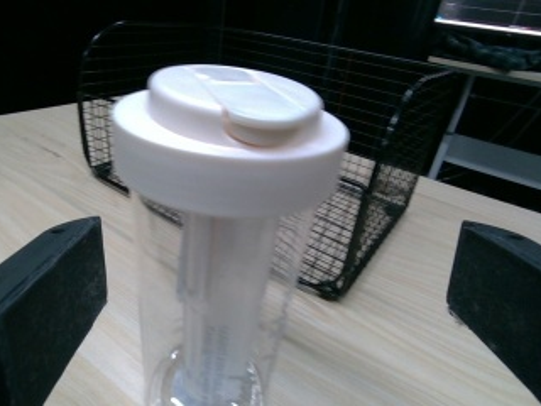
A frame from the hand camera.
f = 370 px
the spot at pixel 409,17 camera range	156 cm
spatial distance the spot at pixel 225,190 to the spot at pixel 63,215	30 cm
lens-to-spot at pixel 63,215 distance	34 cm
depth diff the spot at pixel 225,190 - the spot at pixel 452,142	-184 cm
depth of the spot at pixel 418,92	26 cm
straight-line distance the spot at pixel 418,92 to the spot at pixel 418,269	17 cm
